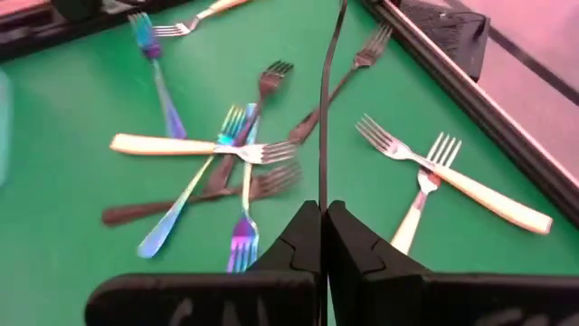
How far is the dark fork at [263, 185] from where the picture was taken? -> around 309 mm
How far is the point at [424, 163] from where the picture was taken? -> around 316 mm
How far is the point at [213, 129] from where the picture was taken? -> around 342 mm
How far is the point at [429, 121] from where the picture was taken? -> around 342 mm
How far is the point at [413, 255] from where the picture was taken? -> around 273 mm
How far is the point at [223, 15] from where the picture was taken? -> around 436 mm
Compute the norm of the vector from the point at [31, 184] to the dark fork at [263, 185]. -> around 251 mm
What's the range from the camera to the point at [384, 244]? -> around 72 mm
